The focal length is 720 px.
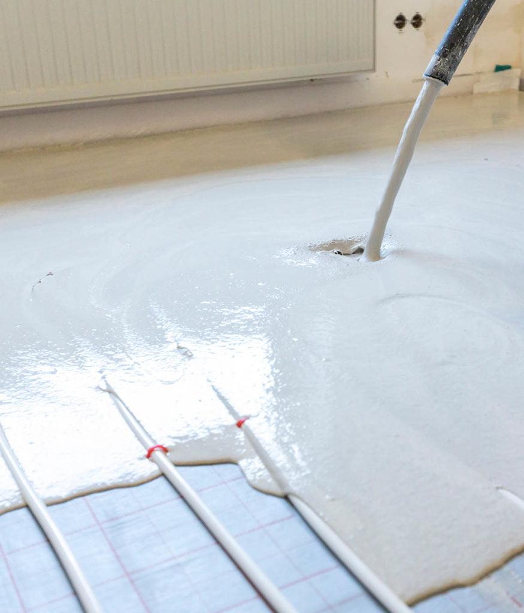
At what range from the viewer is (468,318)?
107cm

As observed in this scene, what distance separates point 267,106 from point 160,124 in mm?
414

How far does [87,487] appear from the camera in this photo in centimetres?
75

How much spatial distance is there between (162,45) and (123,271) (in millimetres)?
1213

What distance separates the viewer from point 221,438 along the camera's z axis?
2.69ft

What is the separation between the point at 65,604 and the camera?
0.62 metres

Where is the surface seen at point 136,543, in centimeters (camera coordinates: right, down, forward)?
(-12, 23, 68)

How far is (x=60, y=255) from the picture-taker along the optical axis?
139cm

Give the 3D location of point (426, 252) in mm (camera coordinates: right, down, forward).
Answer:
(303, -99, 1327)

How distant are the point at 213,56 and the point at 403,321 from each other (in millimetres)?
1540

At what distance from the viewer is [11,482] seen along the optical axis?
767 mm

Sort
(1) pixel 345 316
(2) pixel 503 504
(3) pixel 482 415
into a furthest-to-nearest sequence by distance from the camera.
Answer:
(1) pixel 345 316 > (3) pixel 482 415 > (2) pixel 503 504

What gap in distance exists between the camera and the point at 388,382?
36.0 inches

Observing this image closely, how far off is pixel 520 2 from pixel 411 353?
2.54m

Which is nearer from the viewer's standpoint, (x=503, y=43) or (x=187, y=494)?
(x=187, y=494)

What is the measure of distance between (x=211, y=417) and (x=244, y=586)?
0.26 m

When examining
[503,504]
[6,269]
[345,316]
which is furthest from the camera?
[6,269]

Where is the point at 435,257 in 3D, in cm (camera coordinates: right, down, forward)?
(31, -9, 130)

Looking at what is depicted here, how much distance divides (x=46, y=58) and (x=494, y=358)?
1678 millimetres

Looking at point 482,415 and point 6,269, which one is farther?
point 6,269

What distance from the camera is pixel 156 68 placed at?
7.39 ft

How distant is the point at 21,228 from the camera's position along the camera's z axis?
60.8 inches

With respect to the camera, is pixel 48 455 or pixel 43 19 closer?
pixel 48 455
